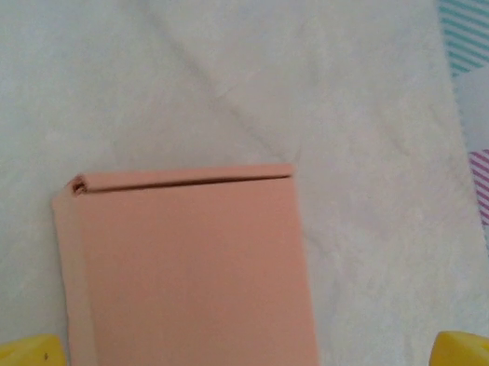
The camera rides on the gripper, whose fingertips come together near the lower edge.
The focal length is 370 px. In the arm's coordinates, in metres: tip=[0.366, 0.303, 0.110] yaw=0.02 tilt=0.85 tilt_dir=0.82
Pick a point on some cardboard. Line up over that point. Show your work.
Cardboard: pixel (193, 342)
Going straight down, the gripper lands at: (158, 324)
Offset right in the image: about 0.015 m
Offset up in the image: about -0.008 m
Image right, in the arm's axes = (cos(yaw), sin(yaw)) = (cos(0.02), sin(0.02)) = (1.000, 0.020)
Image up, in the arm's axes = (-sin(yaw), cos(yaw)) = (-0.020, 1.000)
Move = offset right * image right + offset up * image up = 0.015 * (1.000, 0.020) + (-0.008) * (-0.020, 1.000) = (0.015, -0.008) m
Goal = tip + move = (0.366, 0.303) + (0.015, -0.008) = (0.381, 0.295) m
Distance to move = sqrt(0.015^2 + (-0.008)^2) = 0.017 m
Lined up before the move (within 0.02 m)? 0.017 < 0.02, so yes
